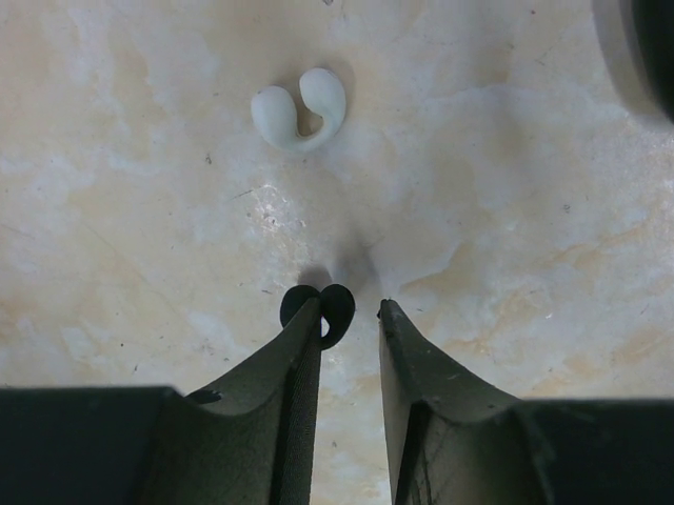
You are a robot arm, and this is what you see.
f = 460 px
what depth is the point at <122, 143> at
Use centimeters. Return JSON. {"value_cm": 16.1}
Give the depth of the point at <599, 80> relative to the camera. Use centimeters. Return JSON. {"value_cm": 12.2}
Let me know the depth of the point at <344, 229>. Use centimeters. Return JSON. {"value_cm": 15.4}
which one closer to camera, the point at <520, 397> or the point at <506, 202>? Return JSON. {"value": "point at <506, 202>"}
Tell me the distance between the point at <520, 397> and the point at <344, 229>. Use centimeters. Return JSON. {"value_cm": 8.8}
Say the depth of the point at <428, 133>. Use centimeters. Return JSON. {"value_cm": 13.7}
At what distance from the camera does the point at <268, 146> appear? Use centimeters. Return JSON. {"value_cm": 15.0}
